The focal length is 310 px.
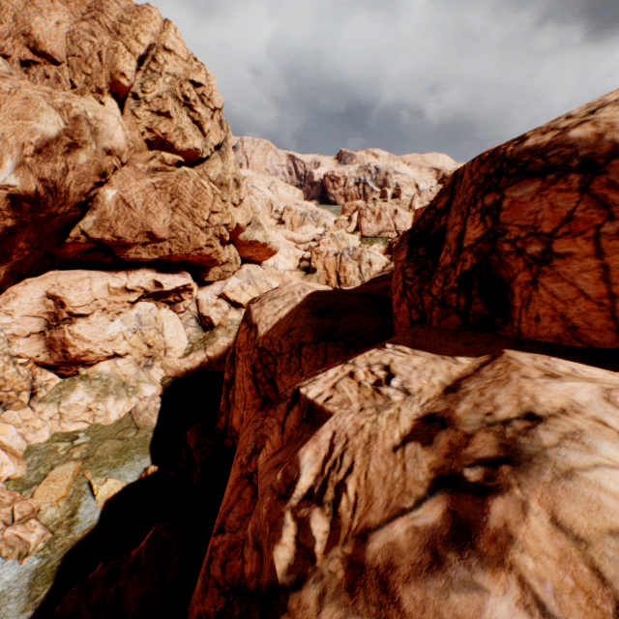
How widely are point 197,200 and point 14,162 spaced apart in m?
14.1

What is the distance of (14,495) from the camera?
60.7 ft

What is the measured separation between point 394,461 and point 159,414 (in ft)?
88.2

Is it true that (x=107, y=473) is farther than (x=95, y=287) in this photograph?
No

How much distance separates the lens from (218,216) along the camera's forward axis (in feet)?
109

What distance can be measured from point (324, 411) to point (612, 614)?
485cm

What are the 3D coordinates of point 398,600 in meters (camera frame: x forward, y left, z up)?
(3.35, -0.97, -3.14)

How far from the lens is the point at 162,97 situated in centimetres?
2939

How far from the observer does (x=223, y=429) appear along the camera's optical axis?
71.5 feet

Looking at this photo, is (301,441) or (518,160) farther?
(518,160)

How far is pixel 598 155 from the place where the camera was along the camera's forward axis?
267 inches

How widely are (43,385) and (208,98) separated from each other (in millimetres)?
30871

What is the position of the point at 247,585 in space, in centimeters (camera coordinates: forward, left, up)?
(495, 100, -441)

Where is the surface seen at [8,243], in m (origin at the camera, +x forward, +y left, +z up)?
(20.89, 20.34, 4.47)

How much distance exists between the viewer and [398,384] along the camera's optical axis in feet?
23.7

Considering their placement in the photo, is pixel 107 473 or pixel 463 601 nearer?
pixel 463 601

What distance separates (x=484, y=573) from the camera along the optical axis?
3182 mm

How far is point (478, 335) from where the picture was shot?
8.70m

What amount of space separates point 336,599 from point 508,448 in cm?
292

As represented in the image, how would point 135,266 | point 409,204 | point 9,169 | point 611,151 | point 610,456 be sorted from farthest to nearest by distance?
point 409,204 → point 135,266 → point 9,169 → point 611,151 → point 610,456

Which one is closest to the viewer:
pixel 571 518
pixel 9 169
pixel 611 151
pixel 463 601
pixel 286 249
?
pixel 463 601

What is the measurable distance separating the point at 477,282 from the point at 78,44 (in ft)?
119

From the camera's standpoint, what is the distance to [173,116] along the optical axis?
98.9 feet
